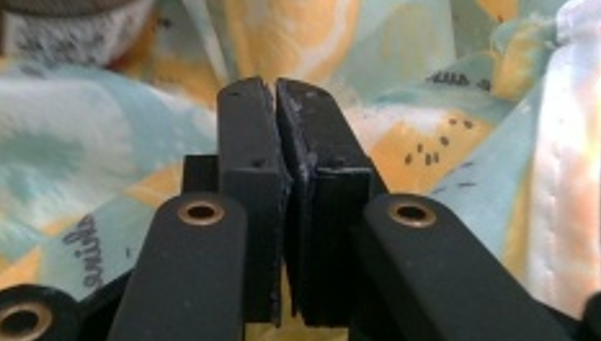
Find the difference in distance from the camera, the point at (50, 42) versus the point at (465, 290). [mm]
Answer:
I'd say 51 millimetres.
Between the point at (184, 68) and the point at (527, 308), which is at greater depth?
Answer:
The point at (184, 68).
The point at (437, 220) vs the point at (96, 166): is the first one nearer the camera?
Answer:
yes
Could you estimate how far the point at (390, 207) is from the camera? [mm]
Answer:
About 76 millimetres.
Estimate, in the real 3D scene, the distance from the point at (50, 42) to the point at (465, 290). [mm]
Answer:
Straight line: 96 millimetres.
